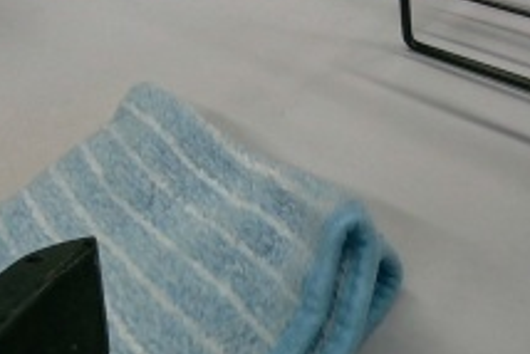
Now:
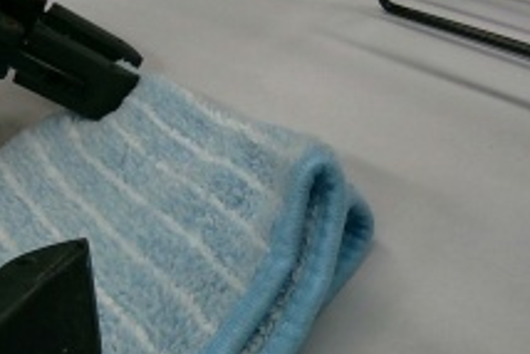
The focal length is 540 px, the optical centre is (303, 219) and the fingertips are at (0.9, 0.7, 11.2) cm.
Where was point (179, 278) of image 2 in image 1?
[209, 328]
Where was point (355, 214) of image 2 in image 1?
[384, 264]
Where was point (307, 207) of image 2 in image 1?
[338, 262]
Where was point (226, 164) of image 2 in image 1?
[255, 210]
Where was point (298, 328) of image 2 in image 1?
out of view
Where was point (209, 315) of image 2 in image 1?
out of view
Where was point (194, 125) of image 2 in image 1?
[222, 166]
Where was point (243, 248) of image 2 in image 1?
[273, 299]
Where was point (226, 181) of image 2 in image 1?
[255, 229]
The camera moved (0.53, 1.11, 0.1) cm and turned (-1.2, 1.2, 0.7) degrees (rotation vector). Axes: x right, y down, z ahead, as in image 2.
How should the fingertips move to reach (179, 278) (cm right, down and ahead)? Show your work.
In image 1: (209, 328)
Lens distortion: small
Without the rotation = (209, 328) rotated by (1.2, -1.2, -0.7) degrees = (199, 318)
Shift in y = 318 - 278 = 40 px
Pixels from centre = 318 - 219 = 99 px
Depth = (focal length × move down - pixels from centre × move ahead) / shift = (540 × 1.11 - 99 × 0.1) / 40 = (599.4 - 9.9) / 40 = 589.5 / 40 = 14.7 cm
Right of the camera = (x - centre x) × depth / focal length = (179 - 303) × 14.7 / 540 = -3.4 cm
Down from the camera = (y - centre y) × depth / focal length = (278 - 219) × 14.7 / 540 = 1.6 cm
From the fingertips = (right, down, depth) - fingertips = (-3.4, 1.6, 14.7) - (0.9, 0.7, 11.2) = (-4.3, 0.9, 3.5) cm
Between the fingers? no
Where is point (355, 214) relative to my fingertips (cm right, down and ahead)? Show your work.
In image 1: (384, 264)
Lens distortion: small
Without the rotation = (384, 264) rotated by (1.2, -1.2, -0.7) degrees = (373, 252)
Shift in y = 252 - 214 = 38 px
Pixels from centre = 252 - 219 = 33 px
Depth = (focal length × move down - pixels from centre × move ahead) / shift = (540 × 1.11 - 33 × 0.1) / 38 = (599.4 - 3.3) / 38 = 596.1 / 38 = 15.7 cm
Right of the camera = (x - centre x) × depth / focal length = (355 - 303) × 15.7 / 540 = 1.5 cm
Down from the camera = (y - centre y) × depth / focal length = (214 - 219) × 15.7 / 540 = -0.1 cm
From the fingertips = (right, down, depth) - fingertips = (1.5, -0.1, 15.7) - (0.9, 0.7, 11.2) = (0.6, -0.8, 4.5) cm
Between the fingers? no
